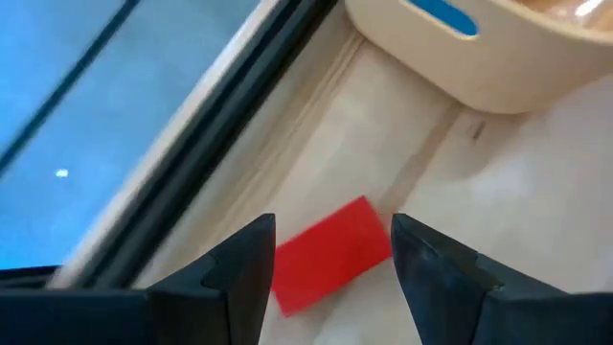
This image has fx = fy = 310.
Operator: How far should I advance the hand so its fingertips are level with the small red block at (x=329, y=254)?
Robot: 26 mm
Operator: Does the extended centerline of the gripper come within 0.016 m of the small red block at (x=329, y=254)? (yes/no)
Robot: no
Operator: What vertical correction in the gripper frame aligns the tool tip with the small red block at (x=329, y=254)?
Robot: down 28 mm
